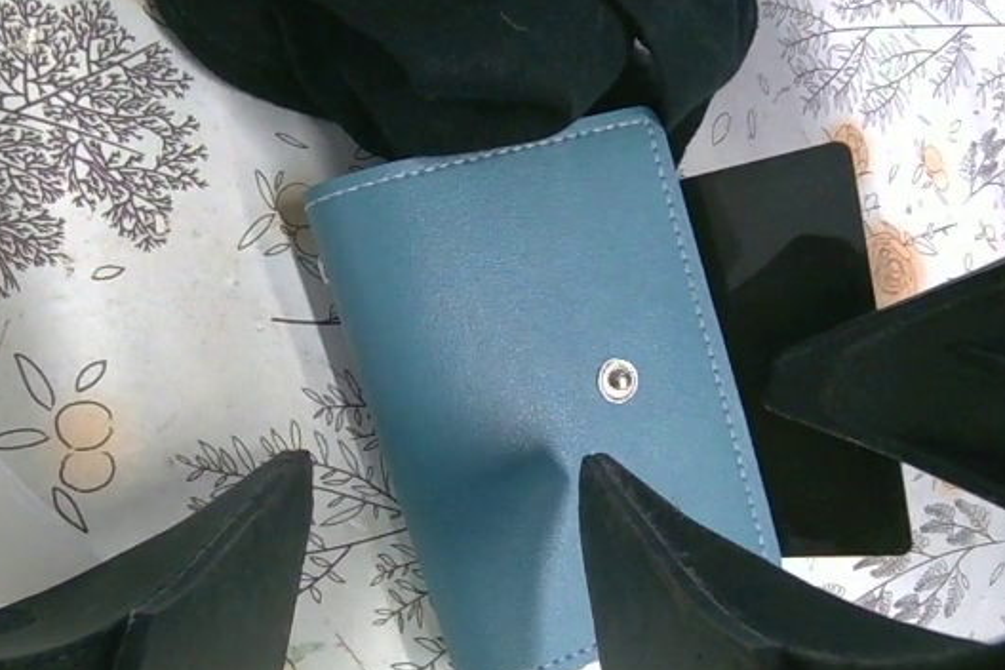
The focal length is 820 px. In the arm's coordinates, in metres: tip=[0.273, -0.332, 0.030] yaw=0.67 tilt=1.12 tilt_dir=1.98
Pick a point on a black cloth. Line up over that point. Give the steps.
Black cloth: pixel (446, 25)
Where the gripper would land: (431, 472)
Offset right in the image ~ -0.018 m
Offset up in the image ~ 0.064 m
Image right, in the arm's axes = (cos(yaw), sin(yaw)) = (cos(0.67), sin(0.67)) = (0.784, 0.621)
Image up, in the arm's axes = (-sin(yaw), cos(yaw)) = (-0.621, 0.784)
Move = offset right * image right + offset up * image up = -0.018 * (0.784, 0.621) + 0.064 * (-0.621, 0.784) = (-0.054, 0.039) m
Goal = tip + move = (0.273, -0.332) + (-0.054, 0.039) = (0.219, -0.293) m
Length of the move = sqrt((-0.054)**2 + 0.039**2) = 0.067 m
Lined up before the move (within 0.02 m)? 0.067 >= 0.02, so no
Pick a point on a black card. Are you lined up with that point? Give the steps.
Black card: pixel (777, 217)
Where the gripper would land: (431, 472)
Offset right in the image ~ 0.062 m
Offset up in the image ~ 0.051 m
Image right, in the arm's axes = (cos(yaw), sin(yaw)) = (cos(0.67), sin(0.67)) = (0.784, 0.621)
Image up, in the arm's axes = (-sin(yaw), cos(yaw)) = (-0.621, 0.784)
Move = offset right * image right + offset up * image up = 0.062 * (0.784, 0.621) + 0.051 * (-0.621, 0.784) = (0.017, 0.078) m
Goal = tip + move = (0.273, -0.332) + (0.017, 0.078) = (0.290, -0.254) m
Length of the move = sqrt(0.017**2 + 0.078**2) = 0.080 m
Lined up (within 0.02 m)? 0.080 >= 0.02, so no
